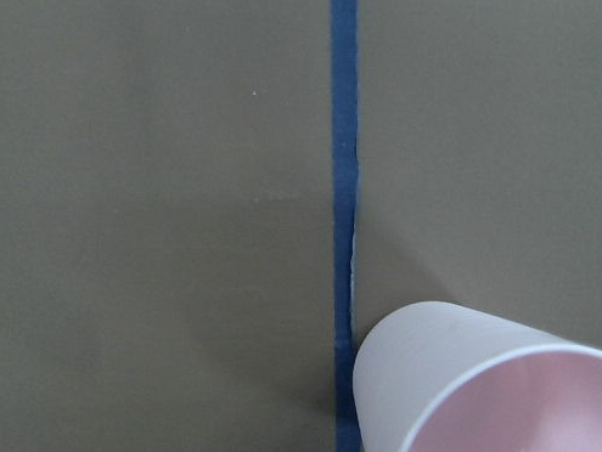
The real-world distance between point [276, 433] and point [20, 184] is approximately 130 mm.
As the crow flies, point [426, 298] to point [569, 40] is 112 mm.
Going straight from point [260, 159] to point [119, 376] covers 94 mm.
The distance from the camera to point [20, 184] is 196 mm.
